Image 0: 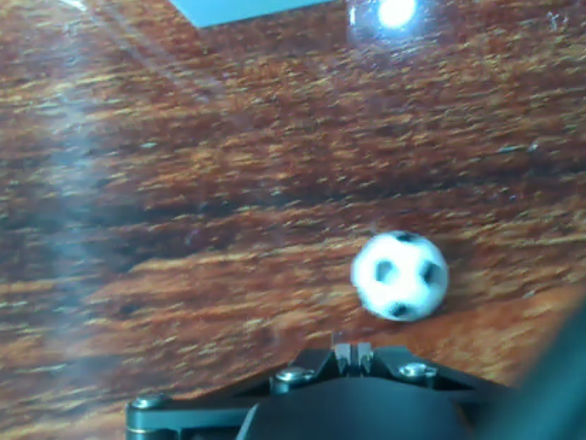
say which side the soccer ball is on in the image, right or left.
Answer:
right
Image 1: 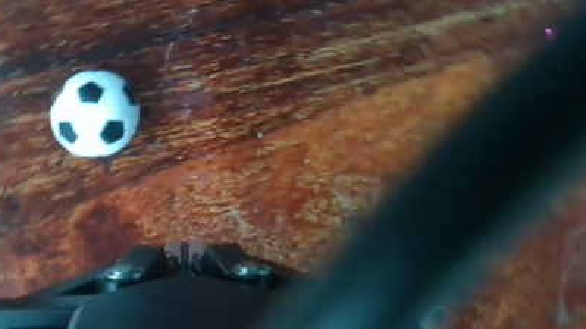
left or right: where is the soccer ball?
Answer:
left
